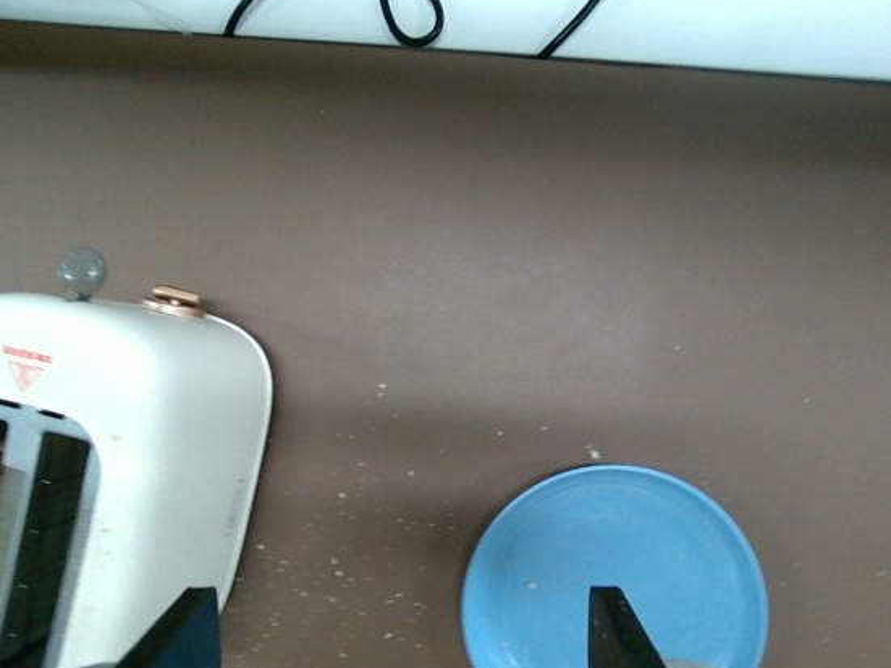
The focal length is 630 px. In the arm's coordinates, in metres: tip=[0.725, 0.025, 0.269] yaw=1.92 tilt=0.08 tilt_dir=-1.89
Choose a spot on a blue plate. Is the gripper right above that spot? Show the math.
Blue plate: at (628, 526)
Where the gripper would land: (457, 436)
Gap right in the picture ≈ 0.116 m
Gap up in the picture ≈ -0.062 m
Picture right, in the arm's axes = (cos(yaw), sin(yaw)) = (cos(1.92), sin(1.92)) = (-0.342, 0.940)
Picture up, in the arm's axes = (-sin(yaw), cos(yaw)) = (-0.940, -0.342)
Move = gap right · picture right + gap up · picture up = 0.116 · (-0.342, 0.940) + (-0.062) · (-0.940, -0.342) = (0.019, 0.130) m
Target = tip + move = (0.725, 0.025) + (0.019, 0.130) = (0.744, 0.155) m
Distance to move = √(0.019² + 0.130²) = 0.131 m
Lined up (within 0.02 m)? 0.131 ≥ 0.02, so no
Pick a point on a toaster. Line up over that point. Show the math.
Toaster: at (125, 413)
Where the gripper would land: (457, 436)
Gap right in the picture ≈ -0.145 m
Gap up in the picture ≈ 0.037 m
Picture right, in the arm's axes = (cos(yaw), sin(yaw)) = (cos(1.92), sin(1.92)) = (-0.342, 0.940)
Picture up, in the arm's axes = (-sin(yaw), cos(yaw)) = (-0.940, -0.342)
Move = gap right · picture right + gap up · picture up = -0.145 · (-0.342, 0.940) + 0.037 · (-0.940, -0.342) = (0.015, -0.149) m
Target = tip + move = (0.725, 0.025) + (0.015, -0.149) = (0.740, -0.124) m
Distance to move = √(0.015² + (-0.149)²) = 0.150 m
Lined up already (within 0.02 m)? 0.150 ≥ 0.02, so no
